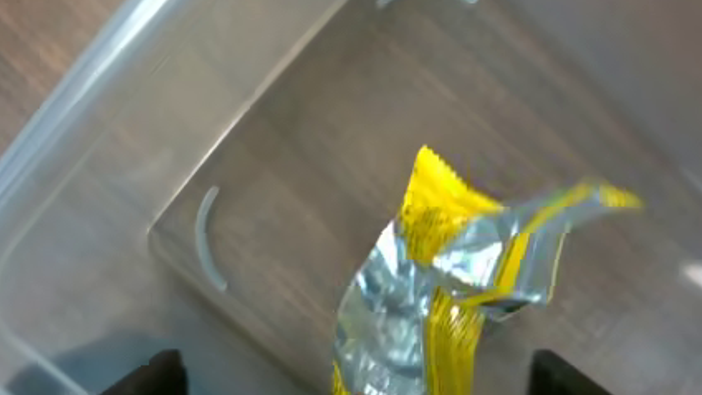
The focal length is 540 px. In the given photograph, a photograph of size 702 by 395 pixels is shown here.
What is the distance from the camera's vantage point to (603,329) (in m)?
0.215

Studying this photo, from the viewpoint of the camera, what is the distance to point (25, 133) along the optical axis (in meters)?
0.192

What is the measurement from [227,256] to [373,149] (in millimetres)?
68

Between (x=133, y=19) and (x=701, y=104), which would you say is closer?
(x=133, y=19)

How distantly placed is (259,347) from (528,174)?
0.124m

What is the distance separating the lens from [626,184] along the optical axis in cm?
21.3

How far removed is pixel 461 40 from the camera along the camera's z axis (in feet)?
0.672

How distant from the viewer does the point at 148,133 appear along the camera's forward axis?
197mm

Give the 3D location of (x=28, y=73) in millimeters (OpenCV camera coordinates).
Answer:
(-115, -44, 192)

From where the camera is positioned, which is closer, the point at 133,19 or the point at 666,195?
the point at 133,19

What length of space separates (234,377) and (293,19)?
0.137 meters

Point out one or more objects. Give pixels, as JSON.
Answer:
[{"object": "crumpled yellow wrapper", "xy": [452, 301]}]

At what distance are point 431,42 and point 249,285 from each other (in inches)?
4.54

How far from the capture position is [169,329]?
0.201 meters

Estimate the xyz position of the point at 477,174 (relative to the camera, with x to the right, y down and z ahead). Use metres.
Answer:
(0.049, -0.009, 0.208)

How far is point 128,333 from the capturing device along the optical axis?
0.200 meters

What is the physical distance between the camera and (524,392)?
0.214m
